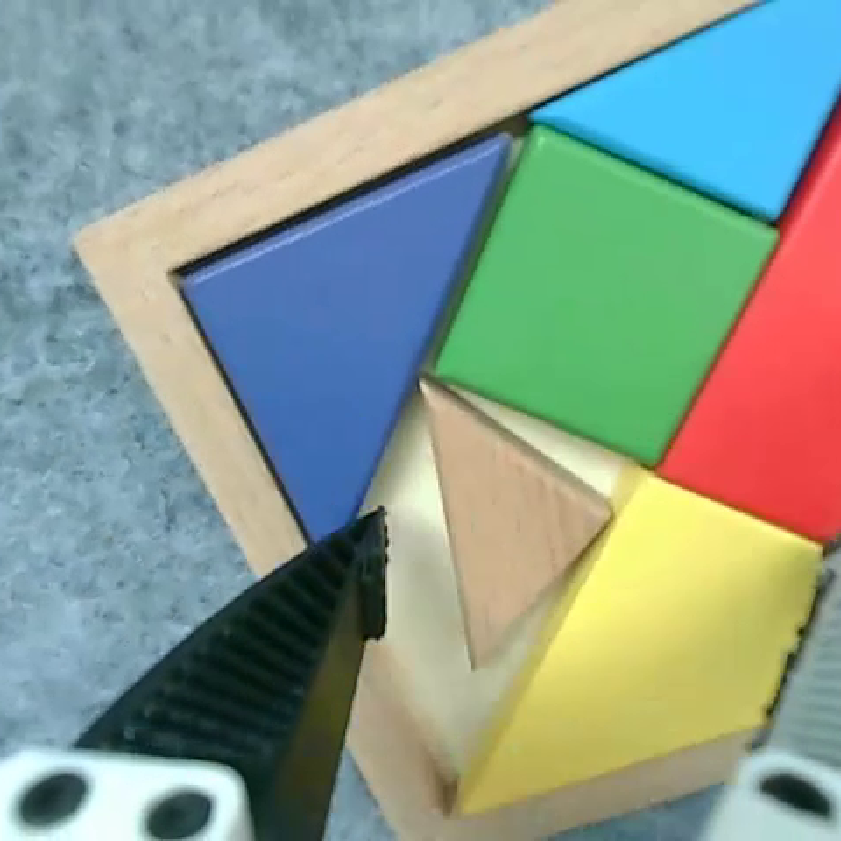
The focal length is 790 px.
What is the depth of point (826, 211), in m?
0.104
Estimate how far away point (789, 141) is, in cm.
10.0
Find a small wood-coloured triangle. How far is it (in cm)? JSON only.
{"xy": [503, 515], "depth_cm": 12.0}
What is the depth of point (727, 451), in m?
0.114
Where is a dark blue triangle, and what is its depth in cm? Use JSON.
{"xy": [330, 335], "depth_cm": 11.0}
